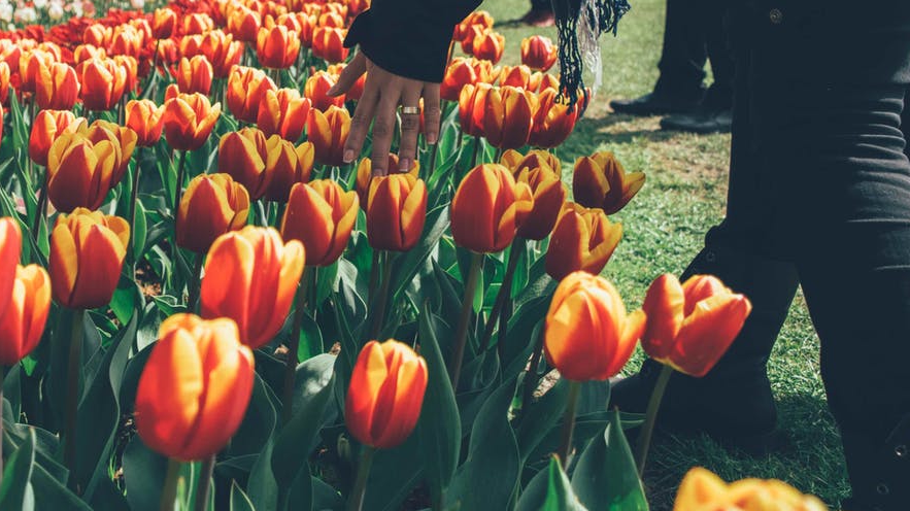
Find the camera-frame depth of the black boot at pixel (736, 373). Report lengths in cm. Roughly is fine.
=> The camera is 221 cm from the black boot at pixel (736, 373).
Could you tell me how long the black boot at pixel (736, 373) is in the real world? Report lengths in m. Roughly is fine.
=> My estimate is 0.27 m.
